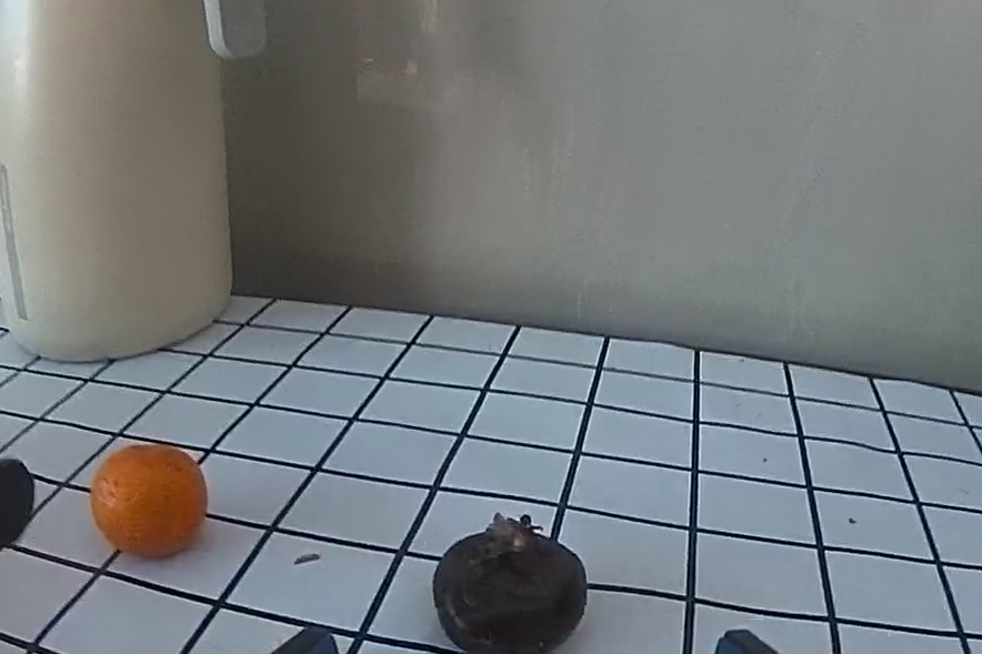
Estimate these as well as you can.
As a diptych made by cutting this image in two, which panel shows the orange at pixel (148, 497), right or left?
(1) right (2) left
(2)
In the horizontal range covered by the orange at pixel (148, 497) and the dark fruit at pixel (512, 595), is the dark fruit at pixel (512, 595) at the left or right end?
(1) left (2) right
(2)
